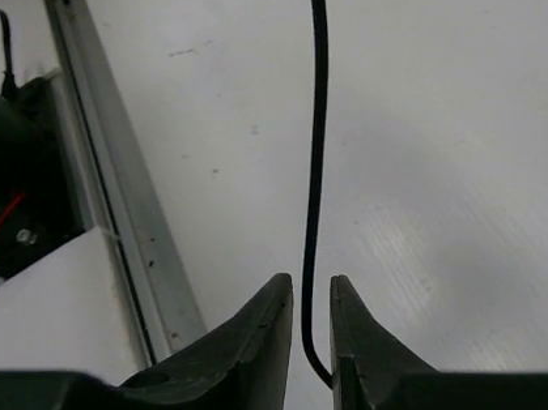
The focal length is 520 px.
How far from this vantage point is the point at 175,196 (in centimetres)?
36.4

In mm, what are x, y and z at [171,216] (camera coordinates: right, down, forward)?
(-68, 8, 356)

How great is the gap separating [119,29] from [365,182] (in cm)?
31.8

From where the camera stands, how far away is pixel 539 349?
0.731ft

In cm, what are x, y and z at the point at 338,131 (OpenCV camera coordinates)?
(4.2, -4.8, 33.7)

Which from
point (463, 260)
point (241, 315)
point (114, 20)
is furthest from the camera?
point (114, 20)

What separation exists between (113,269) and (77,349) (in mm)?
54

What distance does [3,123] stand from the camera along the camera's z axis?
1.285 feet

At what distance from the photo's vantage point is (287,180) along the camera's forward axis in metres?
0.332

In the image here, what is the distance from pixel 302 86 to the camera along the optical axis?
0.371 meters

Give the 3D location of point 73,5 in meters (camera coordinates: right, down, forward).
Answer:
(-0.219, -0.219, 0.595)

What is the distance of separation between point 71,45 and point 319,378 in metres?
0.447

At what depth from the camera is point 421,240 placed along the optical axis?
0.274 m

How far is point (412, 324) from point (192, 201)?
0.173 metres

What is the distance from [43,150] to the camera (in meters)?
0.426

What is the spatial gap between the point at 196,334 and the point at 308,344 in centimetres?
7.3

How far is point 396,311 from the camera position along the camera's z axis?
26.0 cm

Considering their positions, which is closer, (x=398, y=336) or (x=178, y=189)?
(x=398, y=336)

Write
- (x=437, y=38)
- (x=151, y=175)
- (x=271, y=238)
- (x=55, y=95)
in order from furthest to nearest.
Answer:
(x=55, y=95) > (x=151, y=175) > (x=437, y=38) > (x=271, y=238)

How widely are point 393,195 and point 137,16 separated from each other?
33.4 centimetres

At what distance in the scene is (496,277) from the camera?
248mm

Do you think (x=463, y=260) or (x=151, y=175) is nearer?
(x=463, y=260)

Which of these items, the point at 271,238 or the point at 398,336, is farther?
the point at 271,238
